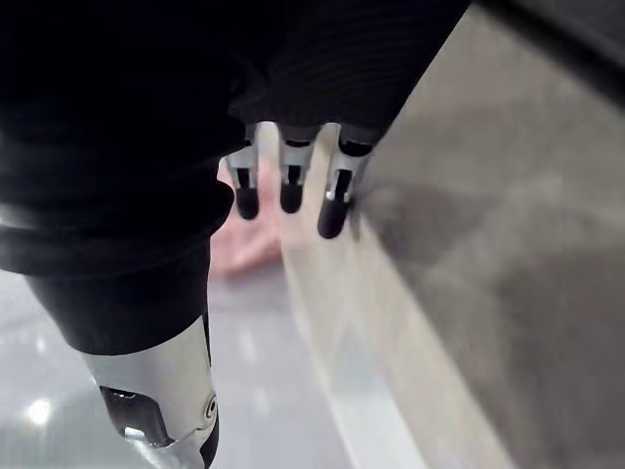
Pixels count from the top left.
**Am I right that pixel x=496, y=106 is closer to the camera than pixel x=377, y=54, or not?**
No.

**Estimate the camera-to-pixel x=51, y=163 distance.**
Its depth is about 3.9cm.

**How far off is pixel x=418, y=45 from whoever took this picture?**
I'd say 7.2cm.

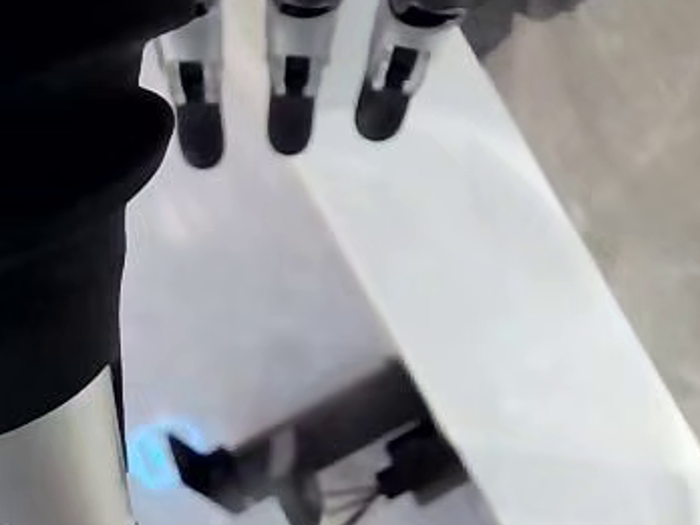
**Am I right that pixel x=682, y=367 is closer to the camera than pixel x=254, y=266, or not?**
Yes.

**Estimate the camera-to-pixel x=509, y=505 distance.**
Its depth is about 45.3cm.

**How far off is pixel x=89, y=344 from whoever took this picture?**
I'd say 7.6cm.

